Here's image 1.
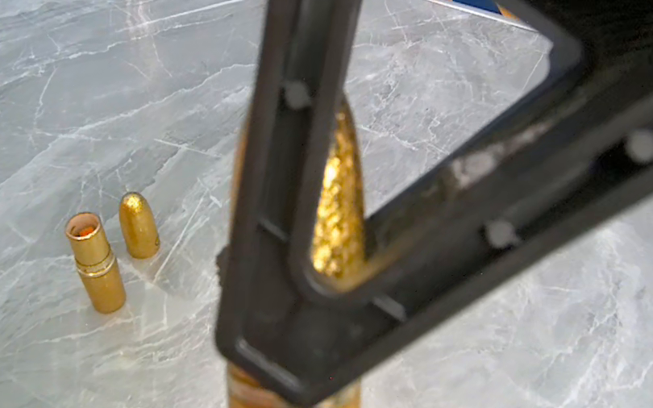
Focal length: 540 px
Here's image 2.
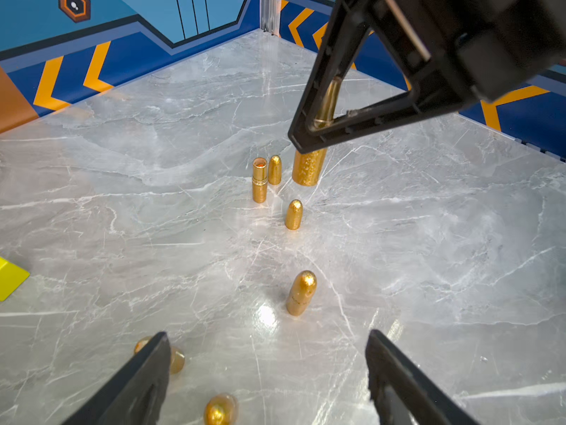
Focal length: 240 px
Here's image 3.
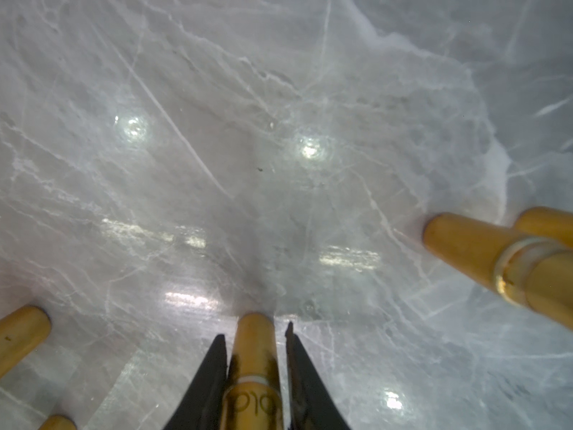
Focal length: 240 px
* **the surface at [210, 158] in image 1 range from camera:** 366 mm
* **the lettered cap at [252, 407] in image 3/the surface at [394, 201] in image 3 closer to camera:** the lettered cap at [252, 407] in image 3
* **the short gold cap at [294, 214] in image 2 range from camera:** 274 mm
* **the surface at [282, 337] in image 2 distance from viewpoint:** 226 mm
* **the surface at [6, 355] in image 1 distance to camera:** 267 mm
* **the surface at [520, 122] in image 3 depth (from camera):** 104 mm
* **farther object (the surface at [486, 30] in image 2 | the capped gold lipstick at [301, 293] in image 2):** the capped gold lipstick at [301, 293] in image 2
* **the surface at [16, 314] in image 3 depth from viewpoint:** 92 mm
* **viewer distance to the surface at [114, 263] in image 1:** 270 mm
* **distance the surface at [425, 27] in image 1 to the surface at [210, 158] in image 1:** 242 mm
